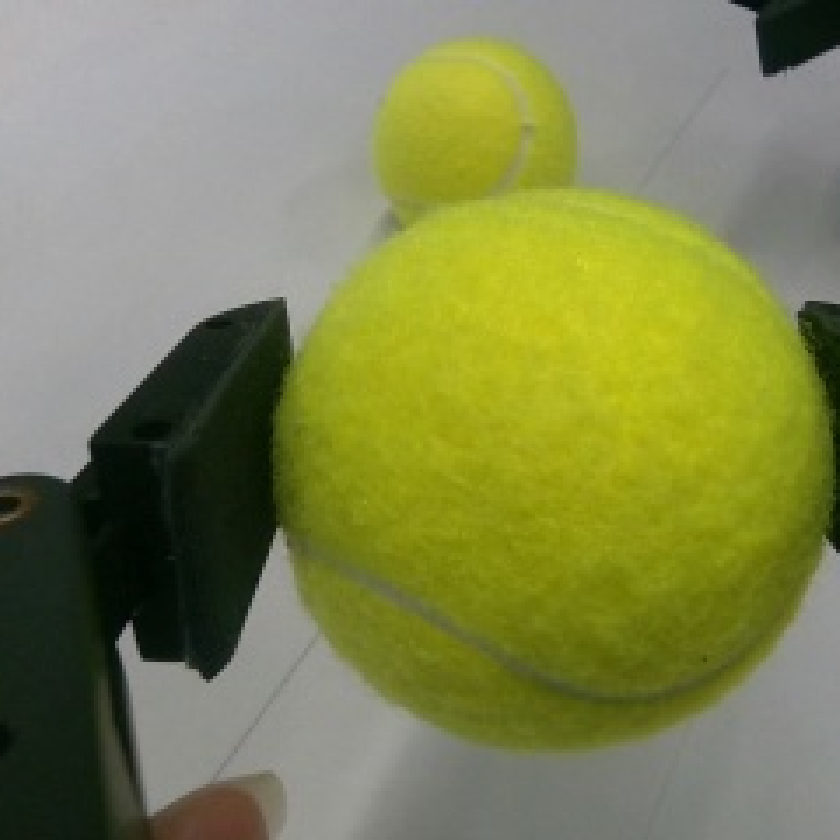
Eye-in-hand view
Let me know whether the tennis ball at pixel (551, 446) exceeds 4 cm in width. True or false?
True
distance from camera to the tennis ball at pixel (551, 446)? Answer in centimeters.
Approximately 5.9 cm
